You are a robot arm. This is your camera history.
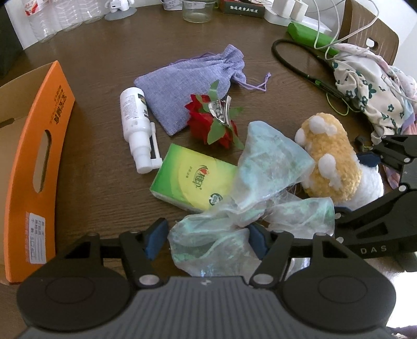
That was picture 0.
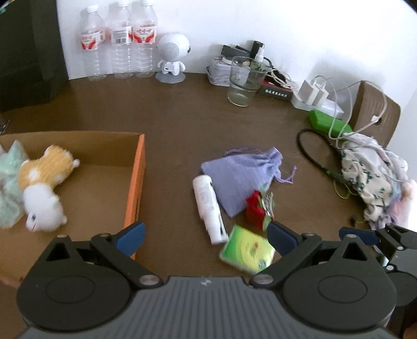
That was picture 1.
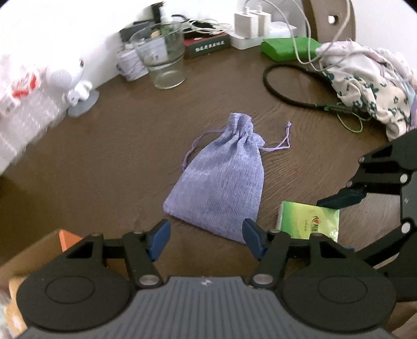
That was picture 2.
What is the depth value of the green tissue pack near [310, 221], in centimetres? 16.6 cm
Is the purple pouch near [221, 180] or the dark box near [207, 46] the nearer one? the purple pouch
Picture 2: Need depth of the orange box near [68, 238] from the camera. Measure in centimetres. 13.8 cm
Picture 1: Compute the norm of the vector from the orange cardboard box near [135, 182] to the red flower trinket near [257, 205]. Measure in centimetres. 16.0 cm
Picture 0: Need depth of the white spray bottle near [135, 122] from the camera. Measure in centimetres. 17.2 cm
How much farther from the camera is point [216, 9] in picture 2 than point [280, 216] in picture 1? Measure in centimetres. 8.0 cm
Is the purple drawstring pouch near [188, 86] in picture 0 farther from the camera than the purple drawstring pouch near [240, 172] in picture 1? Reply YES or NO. NO
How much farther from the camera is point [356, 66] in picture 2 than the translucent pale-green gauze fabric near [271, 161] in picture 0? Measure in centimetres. 6.6 cm
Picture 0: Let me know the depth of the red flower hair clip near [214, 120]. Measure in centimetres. 16.7 cm
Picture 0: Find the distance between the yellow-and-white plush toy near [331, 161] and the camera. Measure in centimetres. 14.6 cm
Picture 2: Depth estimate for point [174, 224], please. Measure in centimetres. 20.5 cm
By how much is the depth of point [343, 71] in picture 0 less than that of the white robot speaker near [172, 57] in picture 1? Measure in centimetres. 17.2 cm
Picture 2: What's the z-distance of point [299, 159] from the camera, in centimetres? 22.7 cm
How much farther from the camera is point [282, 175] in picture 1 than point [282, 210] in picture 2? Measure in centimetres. 17.4 cm
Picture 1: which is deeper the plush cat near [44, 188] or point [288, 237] the plush cat near [44, 188]
